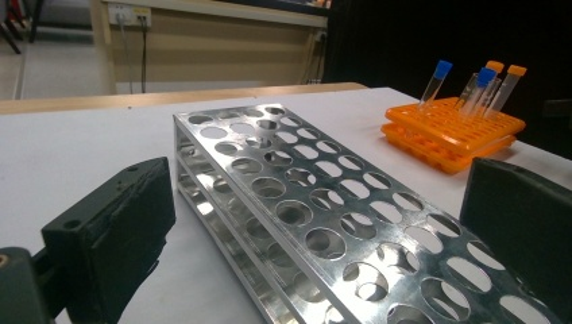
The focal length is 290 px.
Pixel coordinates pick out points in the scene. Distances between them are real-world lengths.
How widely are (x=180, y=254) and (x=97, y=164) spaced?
0.444 feet

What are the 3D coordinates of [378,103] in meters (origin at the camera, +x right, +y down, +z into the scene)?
(0.192, -0.122, 0.606)

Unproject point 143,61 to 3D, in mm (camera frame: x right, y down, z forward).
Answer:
(-684, -485, 1402)

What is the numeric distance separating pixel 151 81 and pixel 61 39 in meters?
2.535

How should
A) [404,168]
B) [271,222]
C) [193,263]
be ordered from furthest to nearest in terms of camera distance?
[404,168] → [193,263] → [271,222]

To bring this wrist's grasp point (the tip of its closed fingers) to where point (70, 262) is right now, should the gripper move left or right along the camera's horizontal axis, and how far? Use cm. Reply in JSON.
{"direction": "left", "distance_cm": 5.1}

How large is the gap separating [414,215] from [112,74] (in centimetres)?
158.1

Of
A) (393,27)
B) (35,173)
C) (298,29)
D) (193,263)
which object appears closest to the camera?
(193,263)

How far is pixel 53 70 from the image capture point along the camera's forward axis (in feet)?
7.498

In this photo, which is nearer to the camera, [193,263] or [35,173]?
[193,263]

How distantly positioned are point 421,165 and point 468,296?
0.294 metres

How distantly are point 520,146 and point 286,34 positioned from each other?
4.988ft

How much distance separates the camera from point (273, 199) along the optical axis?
0.505 feet

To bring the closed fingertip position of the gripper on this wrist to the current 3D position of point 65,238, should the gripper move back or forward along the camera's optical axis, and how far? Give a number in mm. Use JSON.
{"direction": "back", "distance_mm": 58}

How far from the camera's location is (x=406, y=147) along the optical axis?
0.413 m

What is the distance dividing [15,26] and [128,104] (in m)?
3.735

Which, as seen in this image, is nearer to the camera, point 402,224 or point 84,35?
point 402,224

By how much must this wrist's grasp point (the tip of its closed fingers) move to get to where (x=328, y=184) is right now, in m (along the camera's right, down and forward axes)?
(0.016, 0.011, 0.064)

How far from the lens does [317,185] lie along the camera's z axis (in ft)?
0.567

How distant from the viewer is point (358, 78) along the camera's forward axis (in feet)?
5.131

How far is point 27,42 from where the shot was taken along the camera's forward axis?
2836mm

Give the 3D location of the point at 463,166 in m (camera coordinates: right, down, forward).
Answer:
(0.220, 0.006, 0.360)

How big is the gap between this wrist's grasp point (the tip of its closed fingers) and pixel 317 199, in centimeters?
5.3

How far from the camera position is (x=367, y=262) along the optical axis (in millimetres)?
127

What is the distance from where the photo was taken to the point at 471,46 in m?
1.094

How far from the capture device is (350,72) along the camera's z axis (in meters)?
1.553

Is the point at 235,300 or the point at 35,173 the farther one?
the point at 35,173
